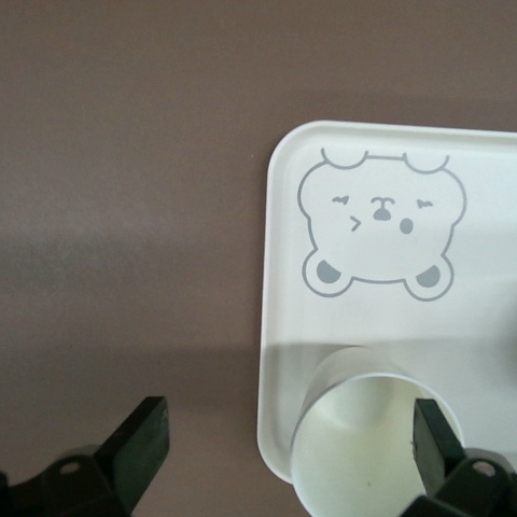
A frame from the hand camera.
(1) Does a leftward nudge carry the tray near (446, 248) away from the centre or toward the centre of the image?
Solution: toward the centre
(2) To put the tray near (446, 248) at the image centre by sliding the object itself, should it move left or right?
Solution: left
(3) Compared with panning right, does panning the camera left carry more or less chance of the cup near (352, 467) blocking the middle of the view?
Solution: less
